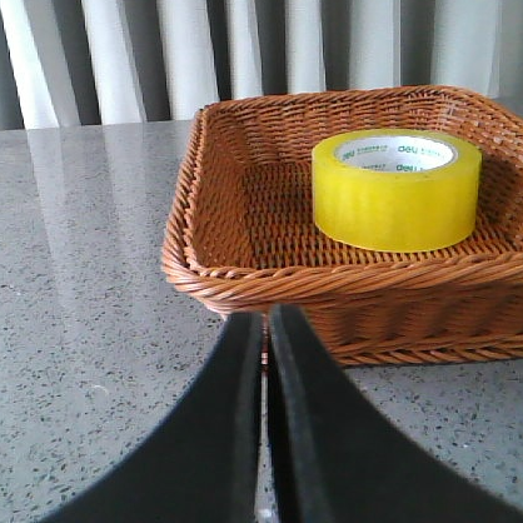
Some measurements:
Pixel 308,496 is 14.0 cm above the table.
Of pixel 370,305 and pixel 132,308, pixel 370,305 is higher.
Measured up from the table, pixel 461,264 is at 7.0 cm.
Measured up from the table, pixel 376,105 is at 5.5 cm.
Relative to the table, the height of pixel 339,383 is 13.8 cm.
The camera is 19.3 cm above the table.
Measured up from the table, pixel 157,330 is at 0.0 cm.
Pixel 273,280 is 6.8 cm above the table.
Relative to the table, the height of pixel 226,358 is 13.7 cm.
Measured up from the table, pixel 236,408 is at 14.0 cm.
